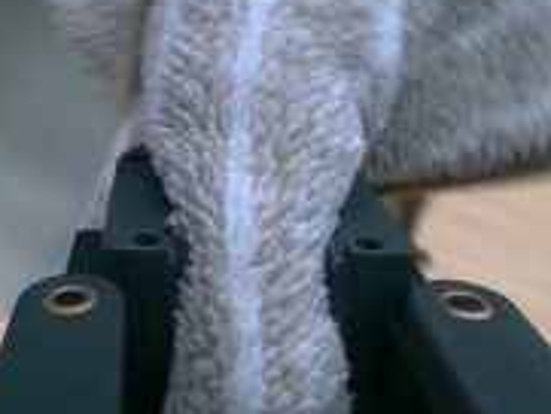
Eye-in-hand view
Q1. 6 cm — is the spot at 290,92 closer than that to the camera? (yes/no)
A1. no

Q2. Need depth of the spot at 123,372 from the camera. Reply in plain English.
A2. The spot at 123,372 has a depth from the camera of 6 cm.

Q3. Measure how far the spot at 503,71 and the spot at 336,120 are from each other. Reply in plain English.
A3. Taking depth into account, the spot at 503,71 and the spot at 336,120 are 4 cm apart.

